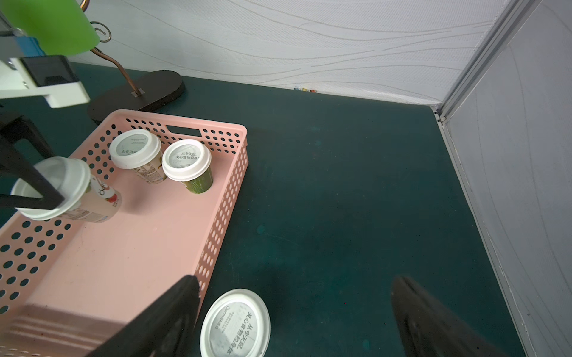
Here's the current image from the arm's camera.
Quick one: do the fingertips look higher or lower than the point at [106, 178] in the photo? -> lower
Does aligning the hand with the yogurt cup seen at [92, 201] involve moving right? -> no
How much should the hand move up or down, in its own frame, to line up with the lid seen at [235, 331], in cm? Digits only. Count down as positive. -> +14.2
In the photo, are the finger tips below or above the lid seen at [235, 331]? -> above
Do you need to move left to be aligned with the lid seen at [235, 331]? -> yes
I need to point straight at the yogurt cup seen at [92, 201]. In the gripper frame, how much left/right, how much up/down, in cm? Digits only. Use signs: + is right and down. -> -26.1, +5.7
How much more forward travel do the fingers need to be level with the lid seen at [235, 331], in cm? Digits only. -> 5.5
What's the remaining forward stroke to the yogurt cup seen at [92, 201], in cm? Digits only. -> 15.3
